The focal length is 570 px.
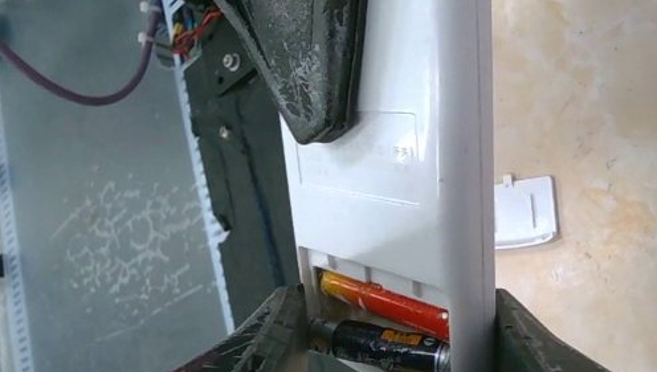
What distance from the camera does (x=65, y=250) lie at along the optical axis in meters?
0.637

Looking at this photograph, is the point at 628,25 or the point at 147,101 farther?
the point at 147,101

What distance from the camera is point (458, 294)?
0.111 m

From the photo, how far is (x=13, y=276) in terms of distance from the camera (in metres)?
0.721

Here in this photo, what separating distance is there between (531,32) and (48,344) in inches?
23.36

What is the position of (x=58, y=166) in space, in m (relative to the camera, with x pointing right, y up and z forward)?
(-0.283, 0.020, 0.659)

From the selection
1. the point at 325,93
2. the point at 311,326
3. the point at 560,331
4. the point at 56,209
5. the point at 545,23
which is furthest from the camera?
the point at 56,209

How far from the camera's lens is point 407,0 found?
100 millimetres

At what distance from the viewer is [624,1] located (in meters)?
0.268

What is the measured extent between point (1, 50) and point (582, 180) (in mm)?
367

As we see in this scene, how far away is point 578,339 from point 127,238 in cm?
42.1

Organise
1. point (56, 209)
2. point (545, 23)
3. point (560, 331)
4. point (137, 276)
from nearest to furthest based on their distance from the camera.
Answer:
point (560, 331)
point (545, 23)
point (137, 276)
point (56, 209)

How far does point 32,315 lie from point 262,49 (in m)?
0.666

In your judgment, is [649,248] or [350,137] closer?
[350,137]

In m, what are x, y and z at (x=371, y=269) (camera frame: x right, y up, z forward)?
(0.010, -0.019, 0.129)

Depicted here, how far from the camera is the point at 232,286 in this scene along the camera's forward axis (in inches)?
17.58

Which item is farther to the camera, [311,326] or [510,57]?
[510,57]

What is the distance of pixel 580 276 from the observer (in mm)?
271

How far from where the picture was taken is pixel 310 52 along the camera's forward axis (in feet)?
0.358

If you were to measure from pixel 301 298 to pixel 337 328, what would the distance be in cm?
1.2

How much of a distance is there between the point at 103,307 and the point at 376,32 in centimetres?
54.0

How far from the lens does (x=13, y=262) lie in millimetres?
723

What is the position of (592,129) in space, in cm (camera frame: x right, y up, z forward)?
(13.2, 2.9, 27.3)
